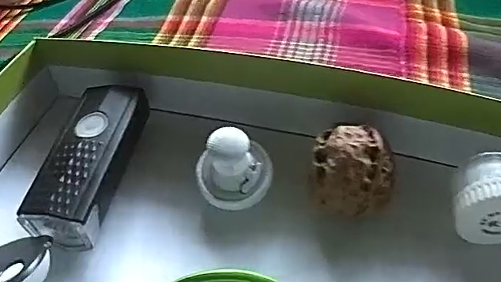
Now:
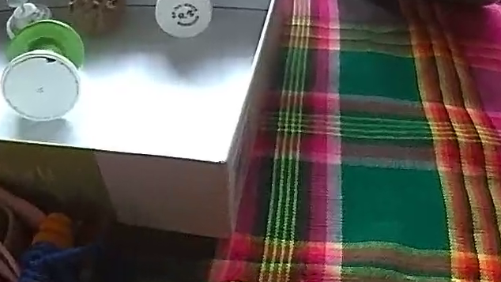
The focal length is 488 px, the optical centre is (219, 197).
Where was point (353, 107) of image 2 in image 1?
out of view
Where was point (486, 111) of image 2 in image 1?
out of view
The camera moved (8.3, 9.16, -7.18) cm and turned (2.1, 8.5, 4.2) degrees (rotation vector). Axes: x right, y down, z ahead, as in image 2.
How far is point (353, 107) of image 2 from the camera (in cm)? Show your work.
In image 1: out of view, so can't triangulate
Depth ≈ 19.2 cm
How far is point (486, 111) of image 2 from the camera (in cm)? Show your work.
In image 1: out of view, so can't triangulate
Depth ≈ 18.6 cm
